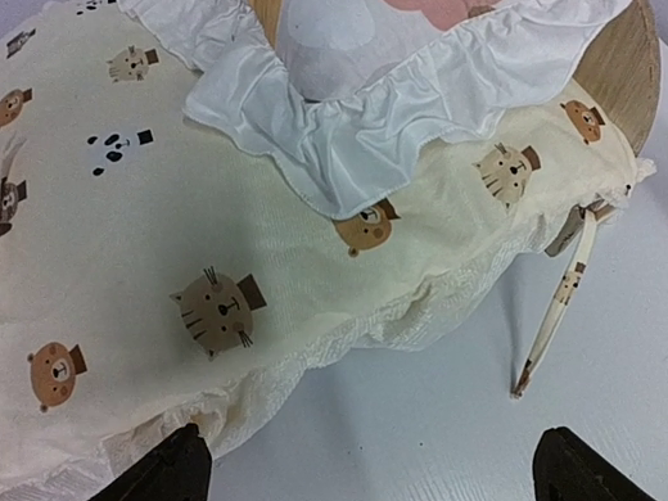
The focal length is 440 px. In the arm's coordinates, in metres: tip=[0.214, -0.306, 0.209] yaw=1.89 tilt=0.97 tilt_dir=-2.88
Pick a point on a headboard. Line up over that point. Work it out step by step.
Headboard: pixel (632, 54)
Going straight down, the gripper lands at: (348, 462)
Offset right in the image ≈ 0.140 m
Offset up in the image ≈ 0.182 m
Image right, in the arm's axes = (cos(yaw), sin(yaw)) = (cos(1.89), sin(1.89)) = (-0.314, 0.949)
Image up, in the arm's axes = (-sin(yaw), cos(yaw)) = (-0.949, -0.314)
Move = offset right * image right + offset up * image up = 0.140 * (-0.314, 0.949) + 0.182 * (-0.949, -0.314) = (-0.217, 0.076) m
Target = tip + move = (0.214, -0.306) + (-0.217, 0.076) = (-0.003, -0.230) m
Distance to move = sqrt((-0.217)^2 + 0.076^2) = 0.230 m
Lined up to begin with (within 0.02 m)? 0.230 >= 0.02, so no
